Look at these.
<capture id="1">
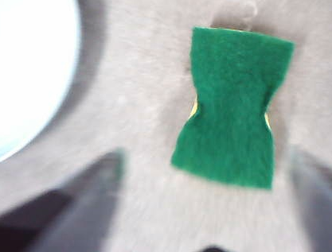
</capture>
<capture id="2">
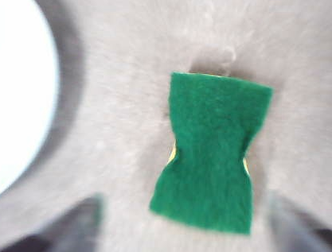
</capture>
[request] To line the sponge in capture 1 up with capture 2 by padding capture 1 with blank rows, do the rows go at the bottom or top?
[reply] Top
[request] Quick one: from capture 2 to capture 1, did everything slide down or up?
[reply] Up
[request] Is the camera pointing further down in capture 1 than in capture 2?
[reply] Yes
